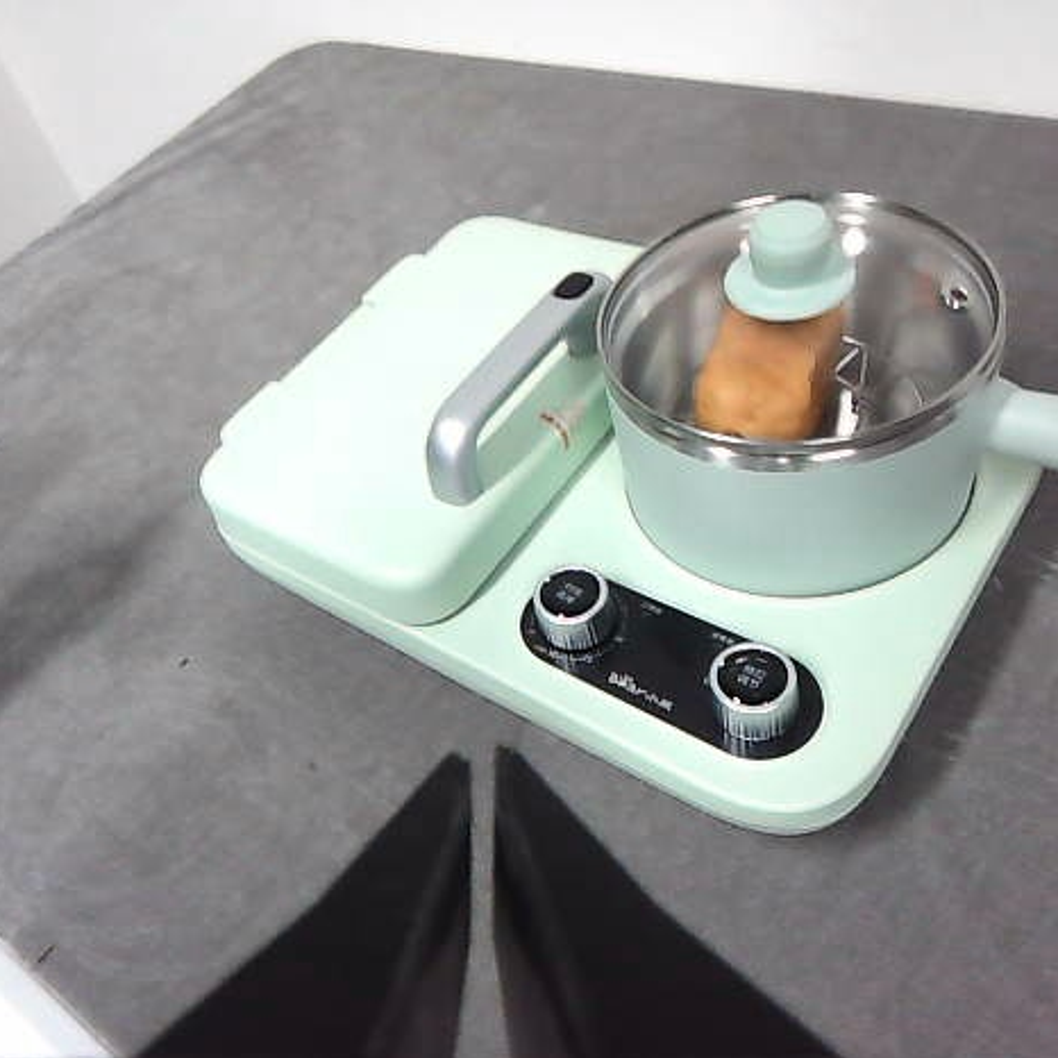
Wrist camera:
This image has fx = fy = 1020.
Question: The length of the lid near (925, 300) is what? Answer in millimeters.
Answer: 155

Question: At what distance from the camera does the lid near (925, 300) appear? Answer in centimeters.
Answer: 42.2

